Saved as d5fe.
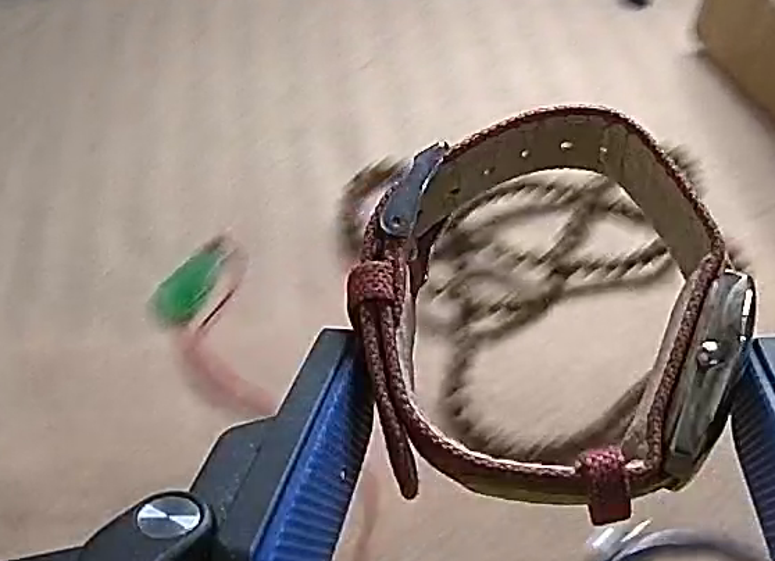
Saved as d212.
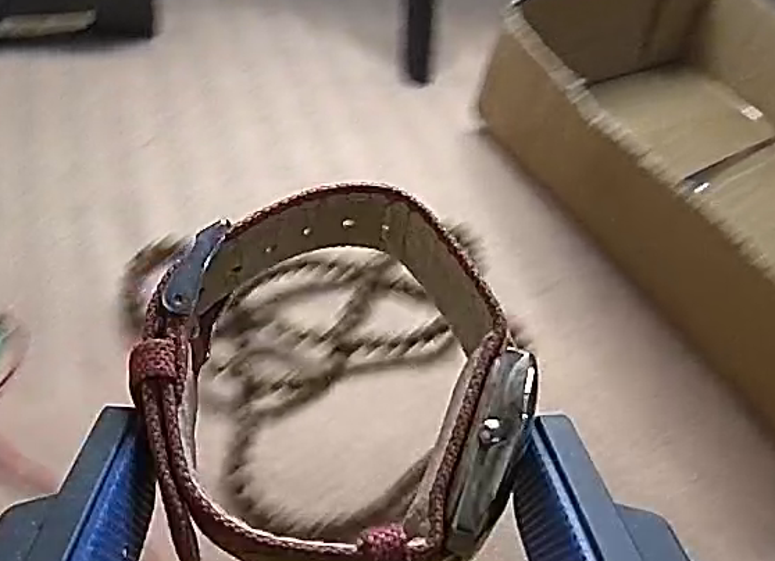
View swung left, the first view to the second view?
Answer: No
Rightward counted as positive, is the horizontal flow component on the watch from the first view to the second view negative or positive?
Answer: Negative
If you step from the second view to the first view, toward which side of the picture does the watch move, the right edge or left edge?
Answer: Right edge
